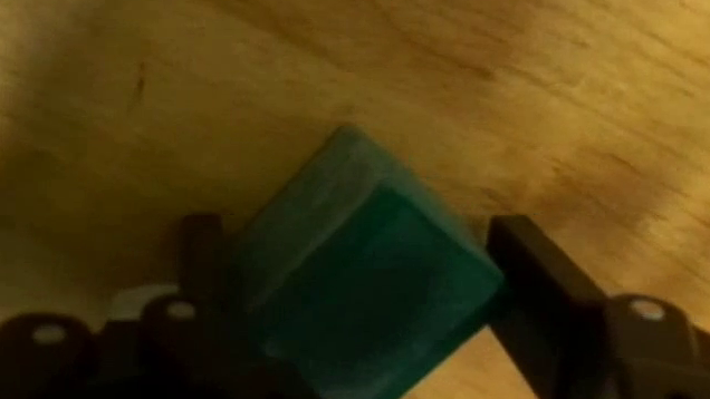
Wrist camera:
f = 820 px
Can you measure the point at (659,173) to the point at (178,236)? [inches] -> 4 in.
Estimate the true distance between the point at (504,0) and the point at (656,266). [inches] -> 3 in.
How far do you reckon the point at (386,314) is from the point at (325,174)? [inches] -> 1 in.
